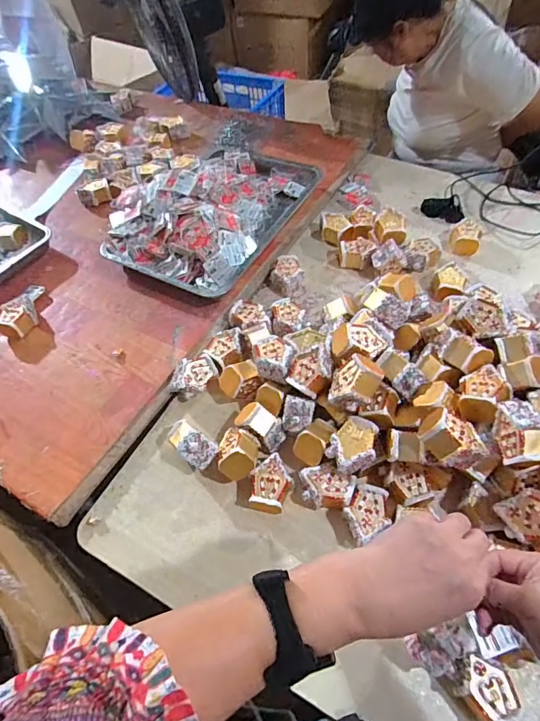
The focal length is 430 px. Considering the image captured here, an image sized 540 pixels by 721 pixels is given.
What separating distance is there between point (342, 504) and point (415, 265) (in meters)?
0.555

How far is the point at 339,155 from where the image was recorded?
3.800 ft

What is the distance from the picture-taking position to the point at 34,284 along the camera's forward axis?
96.0cm

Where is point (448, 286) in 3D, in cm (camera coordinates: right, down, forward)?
(35.6, -14.6, 86.1)

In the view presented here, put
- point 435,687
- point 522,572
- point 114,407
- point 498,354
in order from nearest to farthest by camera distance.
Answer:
point 522,572 → point 435,687 → point 498,354 → point 114,407

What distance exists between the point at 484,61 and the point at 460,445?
930 mm

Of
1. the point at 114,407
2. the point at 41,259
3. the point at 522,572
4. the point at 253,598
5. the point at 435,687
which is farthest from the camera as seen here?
the point at 41,259

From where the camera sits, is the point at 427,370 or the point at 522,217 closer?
the point at 427,370

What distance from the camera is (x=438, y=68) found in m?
1.060

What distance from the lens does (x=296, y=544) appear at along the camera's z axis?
648 millimetres

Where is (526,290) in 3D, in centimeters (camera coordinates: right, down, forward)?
(53.8, -14.6, 91.0)

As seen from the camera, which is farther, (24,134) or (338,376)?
(24,134)

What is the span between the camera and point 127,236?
958mm

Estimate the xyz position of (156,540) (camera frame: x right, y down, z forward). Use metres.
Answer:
(-0.171, 0.270, 0.652)

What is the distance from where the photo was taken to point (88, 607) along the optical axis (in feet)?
2.041

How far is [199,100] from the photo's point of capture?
1.434 metres

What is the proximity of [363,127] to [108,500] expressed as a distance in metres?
2.236

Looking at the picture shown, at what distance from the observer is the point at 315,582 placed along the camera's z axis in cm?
31.2

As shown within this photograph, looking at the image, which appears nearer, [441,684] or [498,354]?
[441,684]

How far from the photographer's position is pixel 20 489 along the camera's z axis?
0.688 meters

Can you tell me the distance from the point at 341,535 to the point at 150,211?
0.771 m

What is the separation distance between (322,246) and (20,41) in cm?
174.2

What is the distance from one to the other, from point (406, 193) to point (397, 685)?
102.2cm
